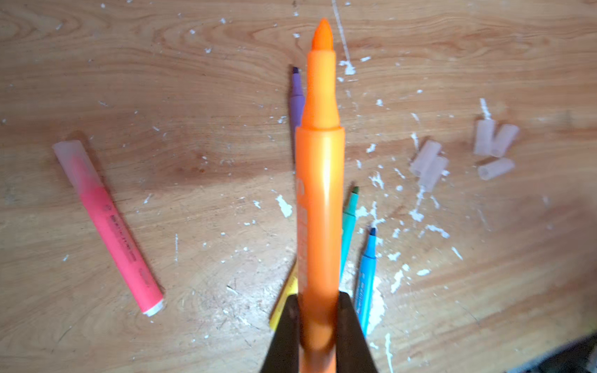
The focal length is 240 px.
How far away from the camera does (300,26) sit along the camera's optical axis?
0.699 feet

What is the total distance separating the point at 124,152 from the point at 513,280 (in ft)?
1.397

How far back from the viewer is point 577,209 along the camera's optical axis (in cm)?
29.7

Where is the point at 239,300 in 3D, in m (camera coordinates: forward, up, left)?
(0.214, -0.092, 0.050)

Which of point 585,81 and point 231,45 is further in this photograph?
point 585,81

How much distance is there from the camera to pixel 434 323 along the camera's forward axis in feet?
0.840

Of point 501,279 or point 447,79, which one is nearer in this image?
point 447,79

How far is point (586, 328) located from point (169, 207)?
53.1cm

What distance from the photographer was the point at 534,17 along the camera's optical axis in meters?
0.271

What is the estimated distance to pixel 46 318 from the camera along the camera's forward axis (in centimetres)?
18.7

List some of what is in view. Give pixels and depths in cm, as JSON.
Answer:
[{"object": "orange pen", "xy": [319, 195], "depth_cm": 7.5}]

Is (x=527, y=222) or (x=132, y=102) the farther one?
(x=527, y=222)

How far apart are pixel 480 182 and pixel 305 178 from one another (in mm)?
280

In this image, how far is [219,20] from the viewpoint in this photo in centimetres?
19.9

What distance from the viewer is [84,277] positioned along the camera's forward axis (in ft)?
0.627

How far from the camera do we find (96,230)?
0.627ft

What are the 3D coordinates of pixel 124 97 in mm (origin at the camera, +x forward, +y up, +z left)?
(189, 65, 135)

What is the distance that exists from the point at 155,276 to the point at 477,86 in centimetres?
37.1
